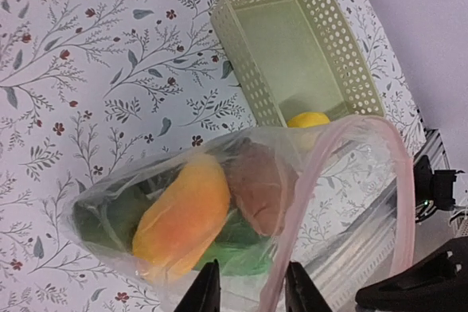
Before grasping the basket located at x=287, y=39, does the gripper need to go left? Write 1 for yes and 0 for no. 0
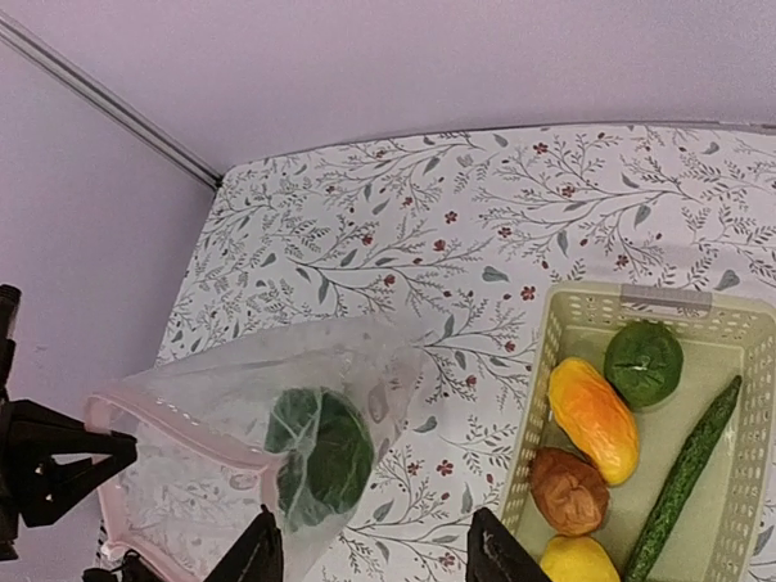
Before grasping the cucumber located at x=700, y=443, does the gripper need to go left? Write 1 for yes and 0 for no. 0
